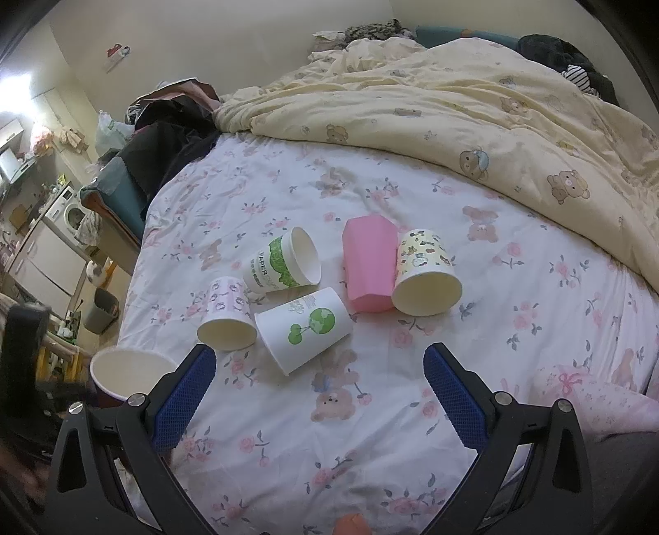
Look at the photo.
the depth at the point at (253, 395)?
25 centimeters
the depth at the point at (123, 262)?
84 centimeters
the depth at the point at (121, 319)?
114 centimeters
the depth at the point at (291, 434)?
21 centimeters
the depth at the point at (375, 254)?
26 centimeters
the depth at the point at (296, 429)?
21 centimeters
